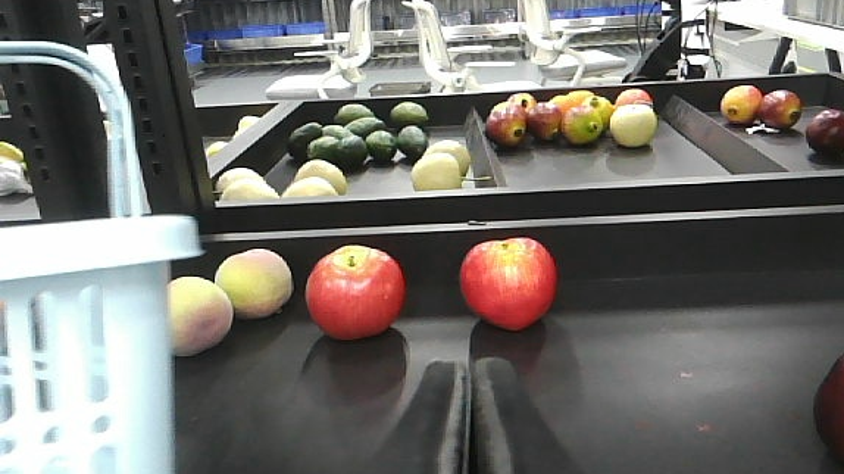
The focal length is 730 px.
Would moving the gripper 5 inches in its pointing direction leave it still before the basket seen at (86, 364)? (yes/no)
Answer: Yes.
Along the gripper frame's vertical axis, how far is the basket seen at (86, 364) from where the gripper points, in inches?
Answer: down: 3.8
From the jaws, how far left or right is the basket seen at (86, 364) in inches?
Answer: left: 6.4
